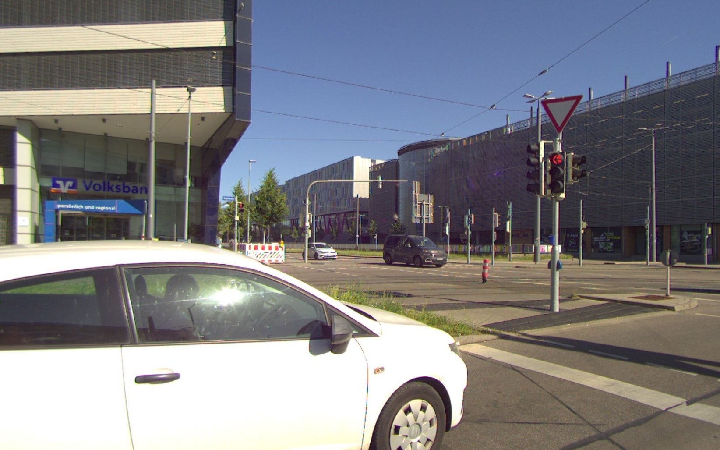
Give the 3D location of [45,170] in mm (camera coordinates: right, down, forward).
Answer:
(-23189, -3861, 31119)

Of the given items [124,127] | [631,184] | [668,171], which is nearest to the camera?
[124,127]

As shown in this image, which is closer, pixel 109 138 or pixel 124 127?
pixel 124 127

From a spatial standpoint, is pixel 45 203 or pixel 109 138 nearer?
pixel 45 203

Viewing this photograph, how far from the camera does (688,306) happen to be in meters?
9.77

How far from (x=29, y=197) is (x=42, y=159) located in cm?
322

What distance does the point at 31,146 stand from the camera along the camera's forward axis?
27.0 m

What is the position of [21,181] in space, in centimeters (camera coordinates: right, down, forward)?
(-2111, -262, 2626)

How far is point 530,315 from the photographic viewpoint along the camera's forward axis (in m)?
8.15

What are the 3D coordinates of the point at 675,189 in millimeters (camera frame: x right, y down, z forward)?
(40870, -4357, 57359)

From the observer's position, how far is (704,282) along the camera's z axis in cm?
1578

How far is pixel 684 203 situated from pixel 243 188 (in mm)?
54799

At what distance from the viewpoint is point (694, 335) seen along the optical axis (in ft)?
22.6

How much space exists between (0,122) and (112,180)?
7229mm

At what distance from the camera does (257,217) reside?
3525 cm

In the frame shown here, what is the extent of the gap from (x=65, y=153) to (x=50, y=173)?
1.70 meters

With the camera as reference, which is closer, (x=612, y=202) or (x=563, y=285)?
(x=563, y=285)

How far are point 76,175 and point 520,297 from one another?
30.3 metres

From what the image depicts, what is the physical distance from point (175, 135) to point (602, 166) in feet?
198

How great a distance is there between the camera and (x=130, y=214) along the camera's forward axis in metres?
34.8

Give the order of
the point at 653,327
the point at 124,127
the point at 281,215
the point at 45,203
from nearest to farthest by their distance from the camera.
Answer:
1. the point at 653,327
2. the point at 45,203
3. the point at 124,127
4. the point at 281,215

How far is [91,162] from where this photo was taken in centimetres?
3000

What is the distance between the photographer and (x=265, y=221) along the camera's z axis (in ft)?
119
